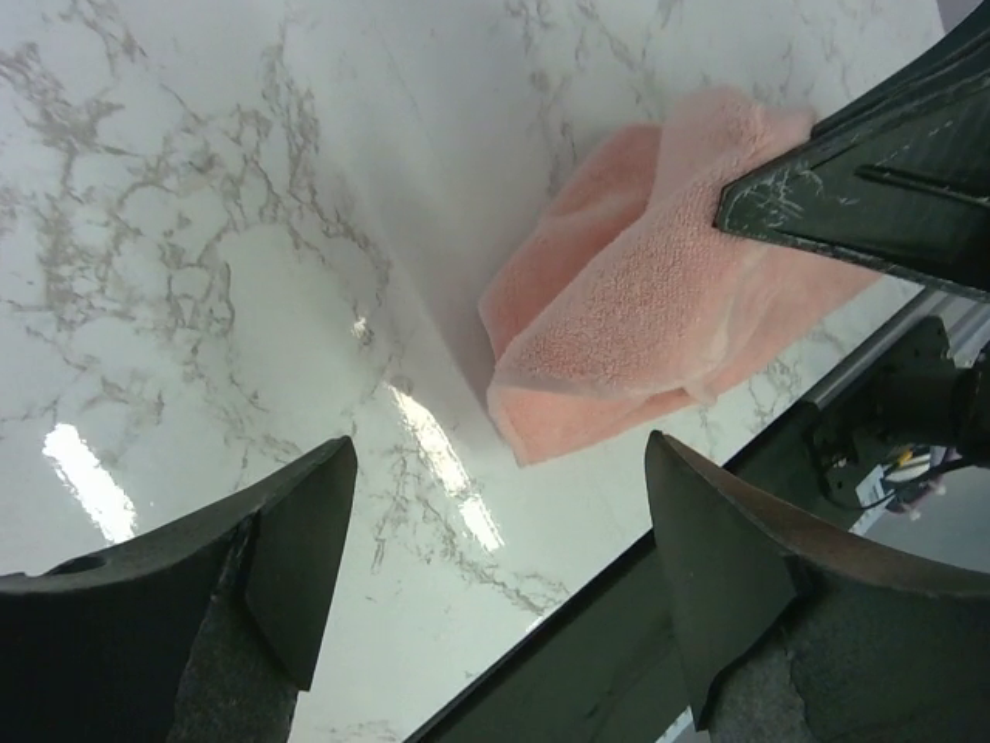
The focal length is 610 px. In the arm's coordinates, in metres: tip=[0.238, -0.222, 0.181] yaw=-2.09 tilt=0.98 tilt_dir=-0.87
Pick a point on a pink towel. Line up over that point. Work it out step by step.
Pink towel: at (630, 310)
Where the gripper would land: (346, 416)
Error right in the picture: about 0.055 m
Error up in the picture: about 0.038 m
Picture right, in the arm's axes = (cos(yaw), sin(yaw)) = (cos(-2.09), sin(-2.09)) = (-0.496, -0.868)
Picture up, in the arm's axes = (-sin(yaw), cos(yaw)) = (0.868, -0.496)
Move = error right * picture right + error up * picture up = 0.055 * (-0.496, -0.868) + 0.038 * (0.868, -0.496) = (0.006, -0.067) m
New position = tip + move = (0.238, -0.222) + (0.006, -0.067) = (0.244, -0.289) m
Length of the move = sqrt(0.006^2 + (-0.067)^2) = 0.067 m
Lined up before the move (within 0.02 m)? 0.067 >= 0.02, so no
